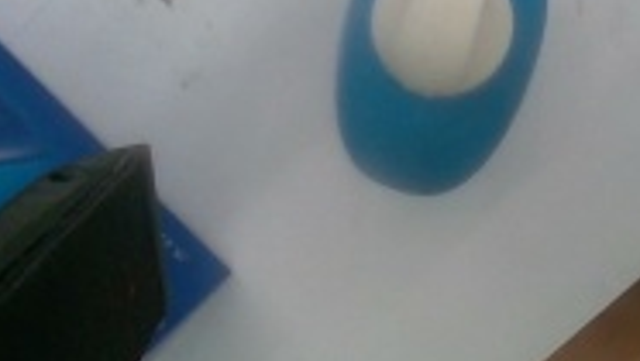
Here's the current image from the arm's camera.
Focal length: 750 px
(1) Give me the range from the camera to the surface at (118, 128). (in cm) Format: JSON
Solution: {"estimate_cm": 39.1}
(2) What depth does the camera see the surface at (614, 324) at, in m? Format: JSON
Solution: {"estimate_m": 0.443}
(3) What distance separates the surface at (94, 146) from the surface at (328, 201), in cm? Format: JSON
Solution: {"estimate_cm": 11.7}
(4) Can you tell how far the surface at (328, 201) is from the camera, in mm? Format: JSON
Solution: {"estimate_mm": 381}
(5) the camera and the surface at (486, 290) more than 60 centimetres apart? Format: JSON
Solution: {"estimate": false}
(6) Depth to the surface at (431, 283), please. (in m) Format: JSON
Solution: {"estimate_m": 0.380}
